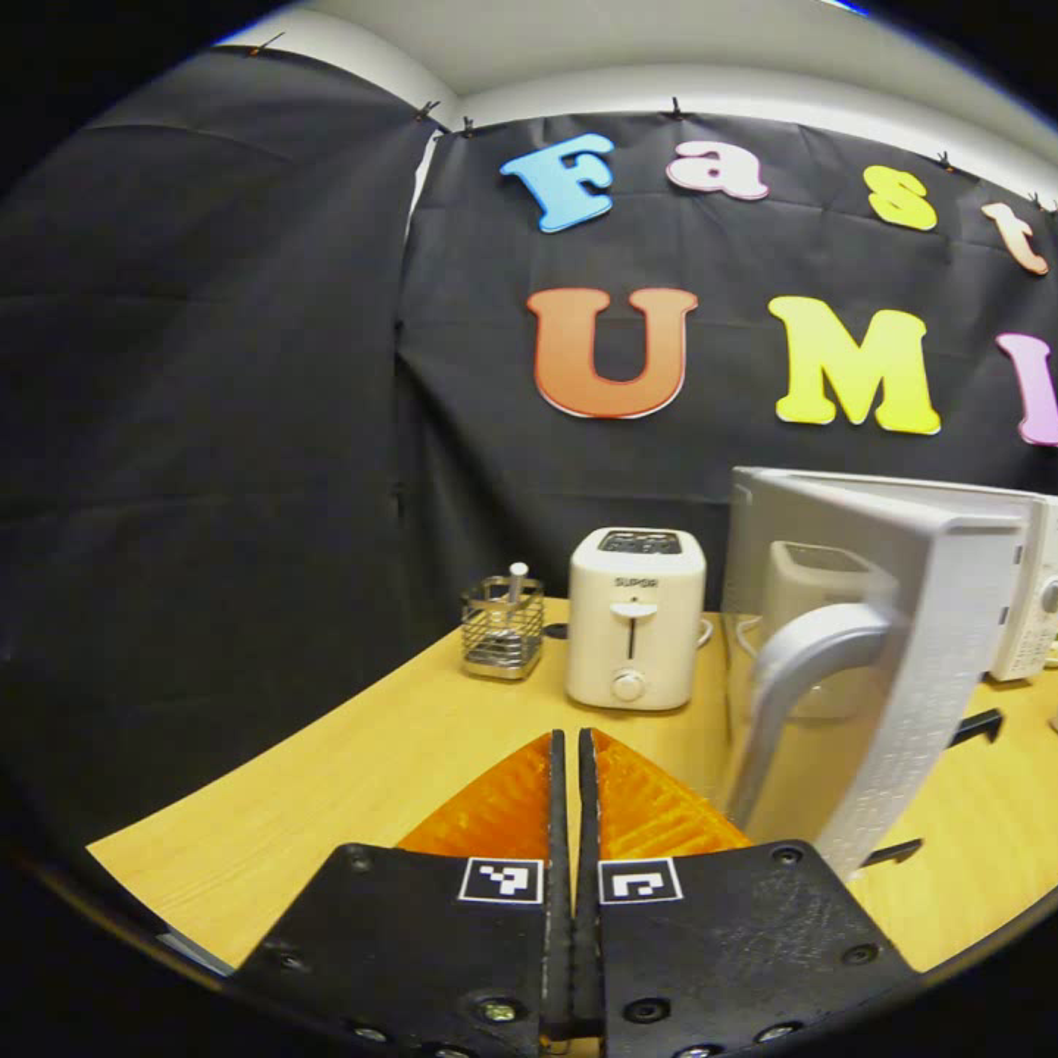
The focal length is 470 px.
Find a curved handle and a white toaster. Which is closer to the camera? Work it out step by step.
Curved handle: at (830, 641), depth ~ 11.3 cm
White toaster: at (635, 592), depth ~ 37.7 cm
Compare the depths: 11.3 < 37.7
Closer: curved handle
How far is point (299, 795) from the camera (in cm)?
24.1
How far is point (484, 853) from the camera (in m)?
0.078
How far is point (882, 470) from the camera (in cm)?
71.4
